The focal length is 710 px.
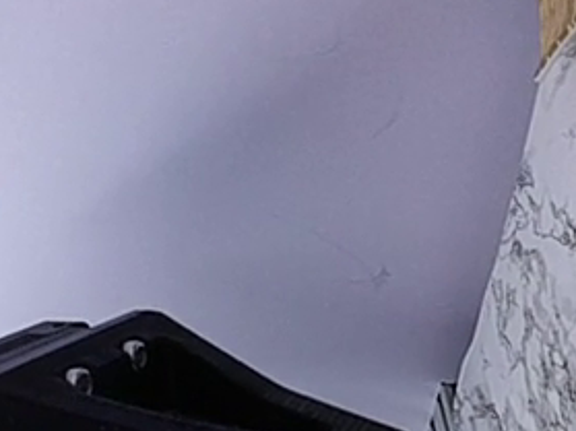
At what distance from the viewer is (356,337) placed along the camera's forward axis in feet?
2.095

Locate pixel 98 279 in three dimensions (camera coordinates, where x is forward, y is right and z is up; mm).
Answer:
(621, -170, -55)

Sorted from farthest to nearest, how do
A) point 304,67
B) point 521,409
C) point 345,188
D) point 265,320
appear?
point 265,320
point 345,188
point 304,67
point 521,409

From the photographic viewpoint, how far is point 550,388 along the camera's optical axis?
15.68 inches

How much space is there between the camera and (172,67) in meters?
0.554

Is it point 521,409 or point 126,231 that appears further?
point 126,231

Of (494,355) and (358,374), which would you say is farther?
(358,374)

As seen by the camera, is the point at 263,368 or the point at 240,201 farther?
the point at 263,368

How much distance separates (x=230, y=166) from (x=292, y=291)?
126 mm

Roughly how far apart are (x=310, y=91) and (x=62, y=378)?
456 millimetres

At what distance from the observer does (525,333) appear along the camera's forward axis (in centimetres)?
45.7

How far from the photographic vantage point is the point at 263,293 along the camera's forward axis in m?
0.624

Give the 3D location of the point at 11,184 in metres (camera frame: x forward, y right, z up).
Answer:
(0.589, -0.240, 0.031)

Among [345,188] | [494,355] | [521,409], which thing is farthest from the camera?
[345,188]

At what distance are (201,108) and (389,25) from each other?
0.161 metres

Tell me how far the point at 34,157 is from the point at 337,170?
0.842 ft

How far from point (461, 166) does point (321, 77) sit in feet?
0.450

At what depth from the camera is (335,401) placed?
0.663 metres

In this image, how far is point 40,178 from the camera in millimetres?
587

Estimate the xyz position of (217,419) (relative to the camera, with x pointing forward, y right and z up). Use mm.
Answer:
(148, -15, -44)

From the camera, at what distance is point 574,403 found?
36.1cm

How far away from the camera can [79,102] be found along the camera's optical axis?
22.20 inches

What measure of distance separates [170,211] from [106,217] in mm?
57
